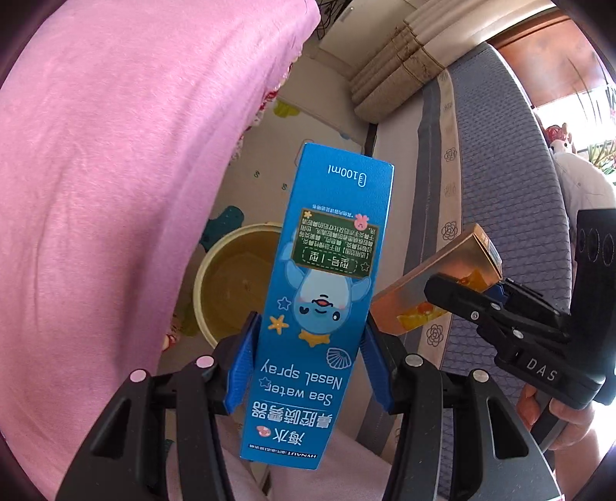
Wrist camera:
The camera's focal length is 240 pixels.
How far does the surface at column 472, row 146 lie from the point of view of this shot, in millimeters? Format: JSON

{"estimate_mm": 375}

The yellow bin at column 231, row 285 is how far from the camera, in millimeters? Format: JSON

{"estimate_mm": 640}

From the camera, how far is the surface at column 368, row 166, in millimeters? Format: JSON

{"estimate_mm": 103}

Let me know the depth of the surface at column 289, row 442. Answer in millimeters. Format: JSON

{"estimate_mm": 95}

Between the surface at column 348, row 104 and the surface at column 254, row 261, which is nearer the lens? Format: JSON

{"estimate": "surface at column 254, row 261"}

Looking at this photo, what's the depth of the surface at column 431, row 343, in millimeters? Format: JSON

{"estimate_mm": 348}

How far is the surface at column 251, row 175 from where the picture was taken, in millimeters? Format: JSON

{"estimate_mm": 718}

